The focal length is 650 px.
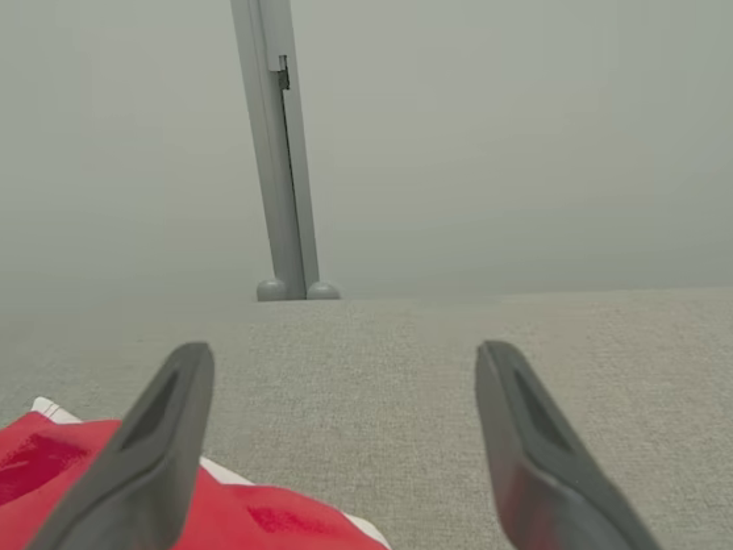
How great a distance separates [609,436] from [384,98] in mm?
462

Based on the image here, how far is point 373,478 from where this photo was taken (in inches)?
11.30

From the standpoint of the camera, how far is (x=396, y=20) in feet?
2.12

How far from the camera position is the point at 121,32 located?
0.68 meters

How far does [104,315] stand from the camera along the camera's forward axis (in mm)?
473

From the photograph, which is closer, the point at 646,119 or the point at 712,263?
the point at 646,119

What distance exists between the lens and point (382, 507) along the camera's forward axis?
0.892 ft

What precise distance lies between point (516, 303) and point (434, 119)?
29.7 centimetres

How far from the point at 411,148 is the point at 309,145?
0.361 feet

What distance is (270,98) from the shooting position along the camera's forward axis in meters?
0.71

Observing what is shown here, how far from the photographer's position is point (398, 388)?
353 mm

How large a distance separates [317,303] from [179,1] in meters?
0.39

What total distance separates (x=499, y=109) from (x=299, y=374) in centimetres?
41.7

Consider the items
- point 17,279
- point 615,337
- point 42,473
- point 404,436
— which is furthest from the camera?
point 17,279

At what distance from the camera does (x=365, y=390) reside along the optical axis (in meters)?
0.35

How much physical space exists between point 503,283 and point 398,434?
1.550 feet

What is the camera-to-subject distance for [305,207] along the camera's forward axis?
744 millimetres

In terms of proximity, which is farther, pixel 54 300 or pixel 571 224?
pixel 54 300

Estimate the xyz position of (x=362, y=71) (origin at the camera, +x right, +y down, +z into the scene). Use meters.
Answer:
(-0.006, -0.208, 0.672)

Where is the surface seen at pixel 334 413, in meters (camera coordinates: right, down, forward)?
(-0.017, 0.072, 0.333)

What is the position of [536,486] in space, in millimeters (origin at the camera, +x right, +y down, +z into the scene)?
(20, 26, 78)

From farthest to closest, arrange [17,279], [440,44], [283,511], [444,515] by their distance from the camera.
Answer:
[17,279]
[440,44]
[444,515]
[283,511]

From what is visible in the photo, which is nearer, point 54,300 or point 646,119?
point 646,119
